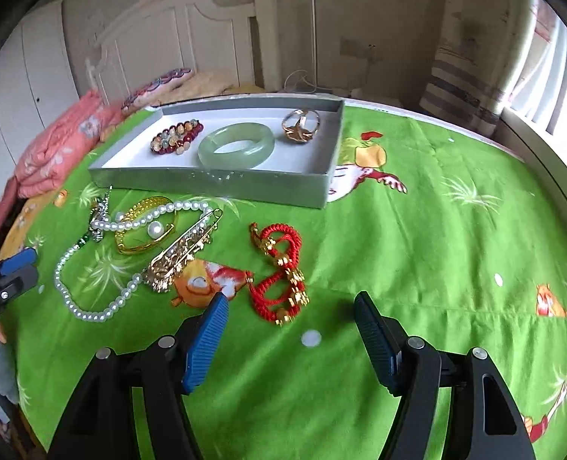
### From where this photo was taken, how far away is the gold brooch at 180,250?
5.8 inches

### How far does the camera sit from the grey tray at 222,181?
6.8 inches

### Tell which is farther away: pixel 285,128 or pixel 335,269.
pixel 285,128

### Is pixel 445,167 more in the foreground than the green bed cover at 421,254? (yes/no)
no

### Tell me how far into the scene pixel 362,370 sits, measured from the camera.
3.8 inches

